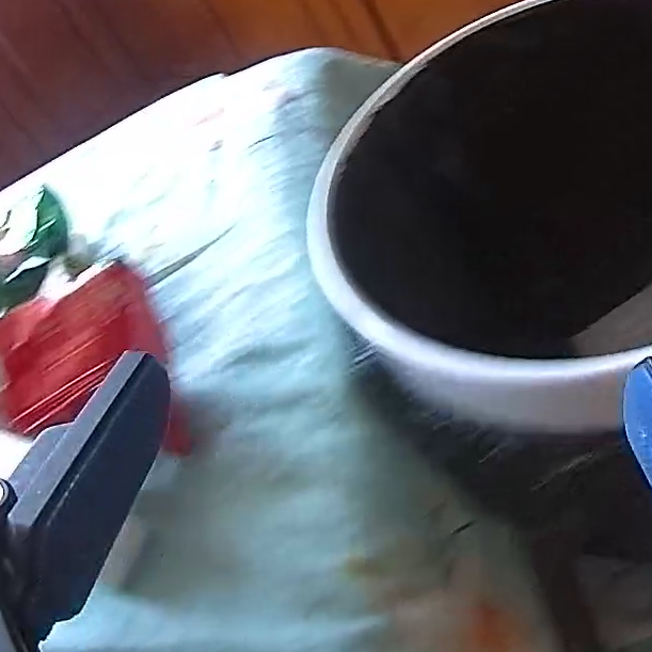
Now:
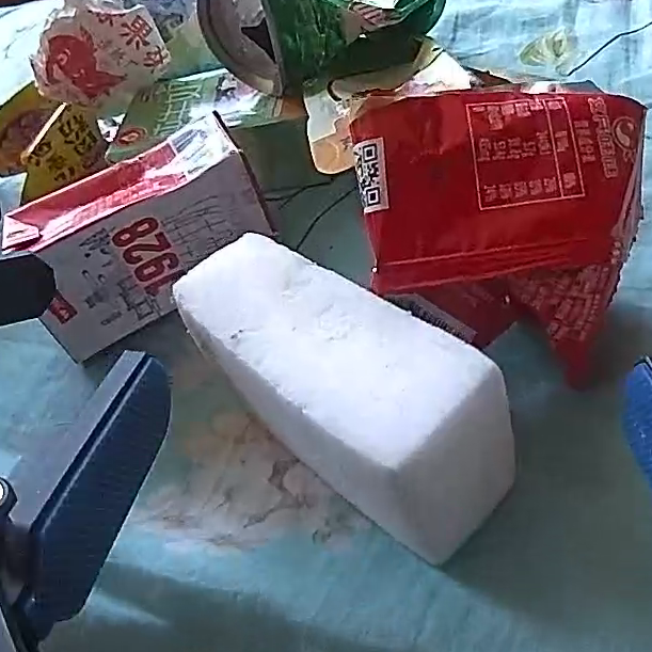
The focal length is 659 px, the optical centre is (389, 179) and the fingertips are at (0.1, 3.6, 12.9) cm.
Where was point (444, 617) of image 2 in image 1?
[124, 621]
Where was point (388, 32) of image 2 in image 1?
[28, 266]
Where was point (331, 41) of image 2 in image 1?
out of view
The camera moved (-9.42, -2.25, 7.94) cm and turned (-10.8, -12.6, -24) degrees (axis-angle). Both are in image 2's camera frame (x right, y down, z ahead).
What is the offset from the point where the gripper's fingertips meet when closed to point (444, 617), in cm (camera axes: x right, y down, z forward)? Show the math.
Match in image 1: (124, 621)
Lens distortion: large, but it has little effect on this depth
Corrected for the turn = (124, 621) rotated by (10.8, 12.6, 24) degrees = (185, 345)
Shift in y = 345 - 617 = -272 px
Pixels from centre = 345 - 179 = 166 px
Depth = (focal length · move down - pixels from centre · move ahead) / shift = (659 · (-2.25) - 166 · 7.94) / (-272) = (-1482.75 - 1318.04) / (-272) = -2800.79 / (-272) = 10.3 cm
Right of the camera ≈ 1.0 cm
Down from the camera ≈ 8.2 cm
Offset = (right, down, depth) - fingertips = (1.0, 8.2, 10.3) - (0.1, 3.6, 12.9) = (0.9, 4.6, -2.6) cm
Would the fingertips close on that exact spot? no
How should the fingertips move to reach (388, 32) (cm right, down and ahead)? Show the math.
Match in image 1: (28, 266)
Lens distortion: too large to triangulate
Depth by eye ≈ 21.8 cm
Right of the camera = (x - centre x) · depth / focal length = (388 - 389) · 21.8 / 659 = 0.0 cm
Down from the camera = (y - centre y) · depth / focal length = (32 - 179) · 21.8 / 659 = -4.9 cm
Offset = (right, down, depth) - fingertips = (0.0, -4.9, 21.8) - (0.1, 3.6, 12.9) = (-0.1, -8.5, 8.9) cm
Would the fingertips close on that exact spot? no
